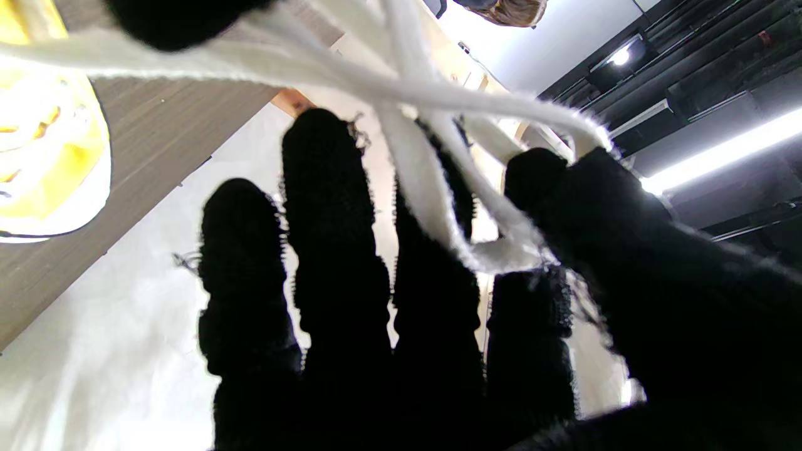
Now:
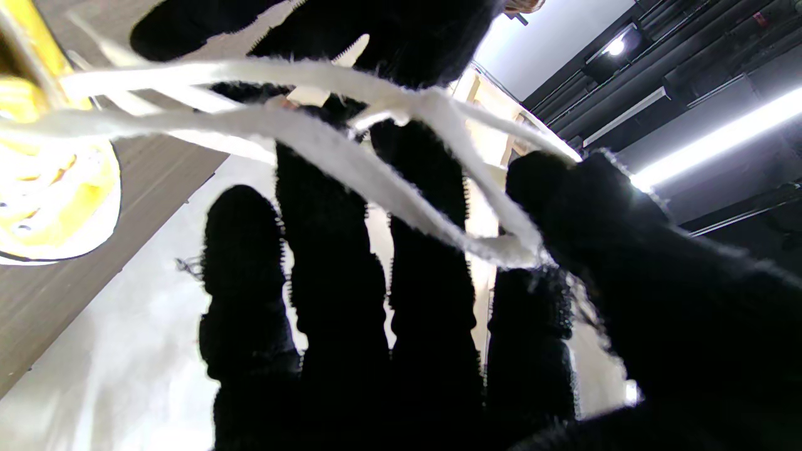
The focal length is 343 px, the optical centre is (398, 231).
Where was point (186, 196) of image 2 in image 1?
[179, 178]
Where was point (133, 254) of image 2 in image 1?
[119, 237]
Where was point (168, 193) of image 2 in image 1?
[161, 174]
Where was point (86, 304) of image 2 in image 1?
[65, 288]
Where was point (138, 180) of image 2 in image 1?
[128, 156]
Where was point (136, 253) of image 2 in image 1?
[124, 236]
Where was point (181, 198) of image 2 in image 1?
[174, 180]
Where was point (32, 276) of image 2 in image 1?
[6, 253]
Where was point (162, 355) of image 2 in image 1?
[146, 346]
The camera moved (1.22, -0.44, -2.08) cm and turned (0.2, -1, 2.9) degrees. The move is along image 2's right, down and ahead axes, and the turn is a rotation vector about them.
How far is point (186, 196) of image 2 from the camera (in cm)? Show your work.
Same point in image 1: (179, 178)
Lens distortion: small
Without the rotation = (179, 178) rotated by (-0.2, 1, -2.9) degrees = (185, 191)
Shift in y = 191 - 196 = -5 px, too small to triangulate
Estimated depth ≈ 47.4 cm
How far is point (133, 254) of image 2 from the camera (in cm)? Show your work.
Same point in image 1: (119, 237)
Lens distortion: small
Without the rotation = (119, 237) rotated by (-0.2, 1, -2.9) degrees = (129, 252)
Shift in x = 129 - 133 = -4 px, too small to triangulate
Estimated depth ≈ 40.9 cm
